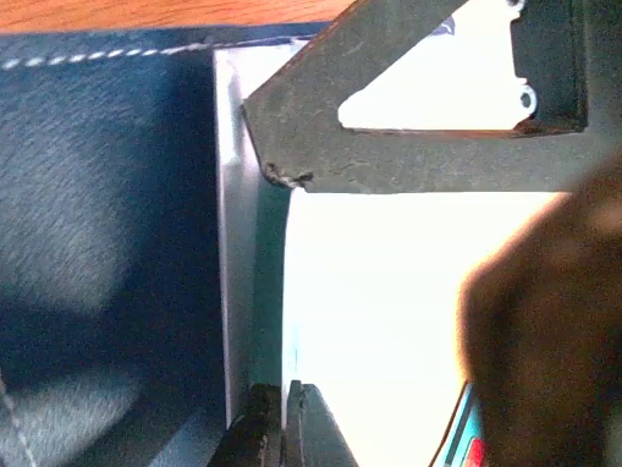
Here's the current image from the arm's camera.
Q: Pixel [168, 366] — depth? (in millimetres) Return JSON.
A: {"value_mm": 99}
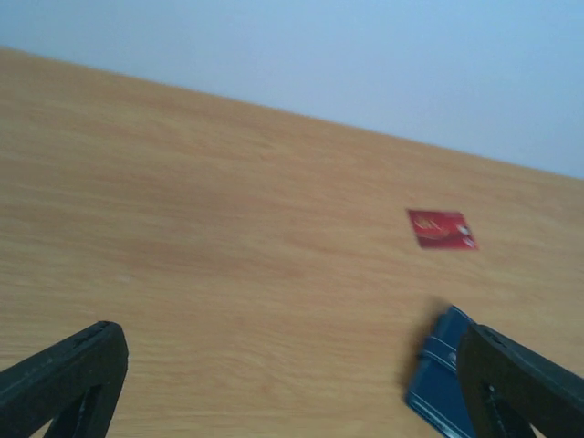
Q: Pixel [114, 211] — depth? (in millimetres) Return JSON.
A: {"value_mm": 319}
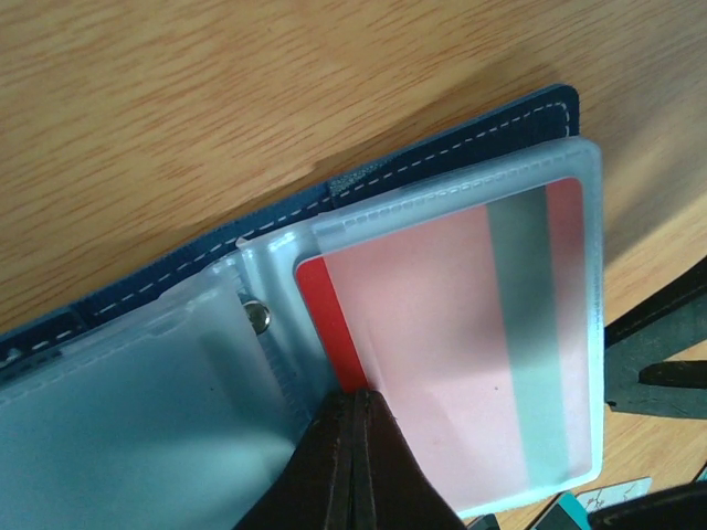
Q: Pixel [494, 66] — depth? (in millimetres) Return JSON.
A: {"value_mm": 86}
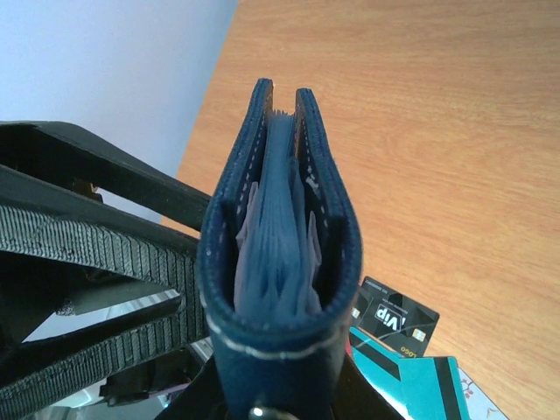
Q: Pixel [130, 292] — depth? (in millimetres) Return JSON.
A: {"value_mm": 117}
